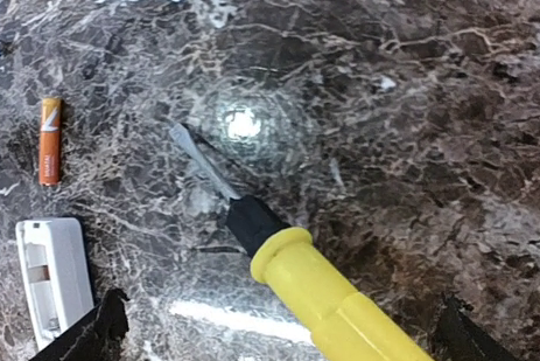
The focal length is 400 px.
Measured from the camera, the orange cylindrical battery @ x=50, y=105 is 17.6 centimetres away.
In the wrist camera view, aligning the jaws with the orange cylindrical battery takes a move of 11.1 centimetres left and 2.1 centimetres up.
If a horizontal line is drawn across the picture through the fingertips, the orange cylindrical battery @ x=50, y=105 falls above it.
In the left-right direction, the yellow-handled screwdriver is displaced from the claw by 2.1 centimetres right.
